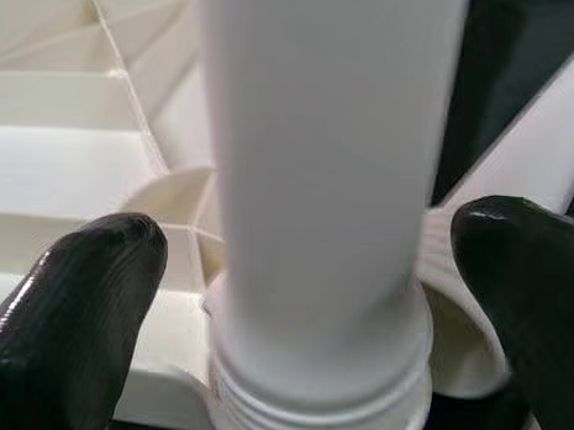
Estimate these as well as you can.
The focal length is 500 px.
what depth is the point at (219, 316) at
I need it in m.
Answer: about 0.094 metres
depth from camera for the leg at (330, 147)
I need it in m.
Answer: about 0.063 metres
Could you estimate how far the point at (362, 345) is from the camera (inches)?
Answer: about 3.4 inches
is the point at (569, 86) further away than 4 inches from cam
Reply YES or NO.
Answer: YES
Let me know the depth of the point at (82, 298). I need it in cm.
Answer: about 6.6 centimetres
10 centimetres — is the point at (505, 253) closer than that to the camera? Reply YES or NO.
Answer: YES
